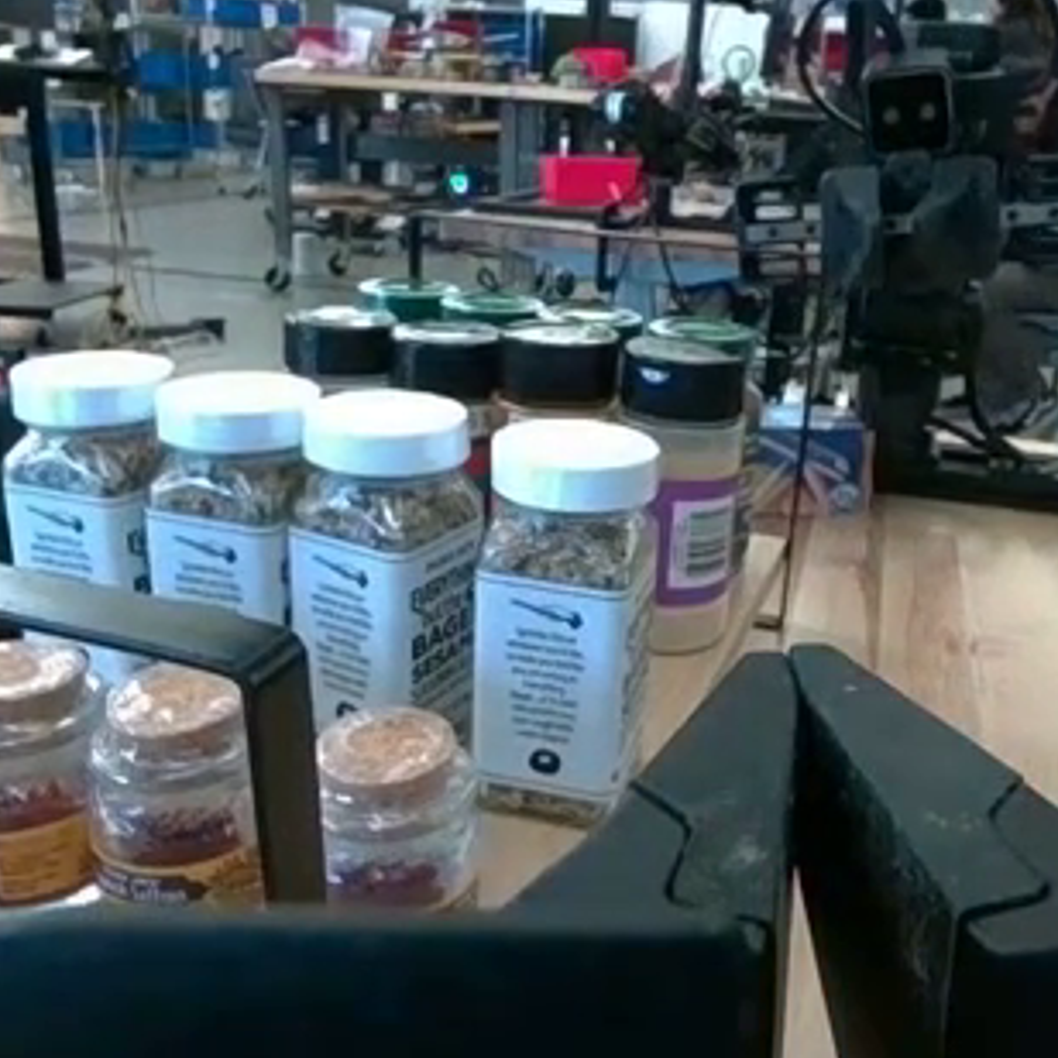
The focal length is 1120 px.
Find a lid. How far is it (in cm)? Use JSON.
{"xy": [571, 465], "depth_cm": 28.3}
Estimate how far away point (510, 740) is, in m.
0.308
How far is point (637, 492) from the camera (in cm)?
29.1
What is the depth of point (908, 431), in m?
0.742
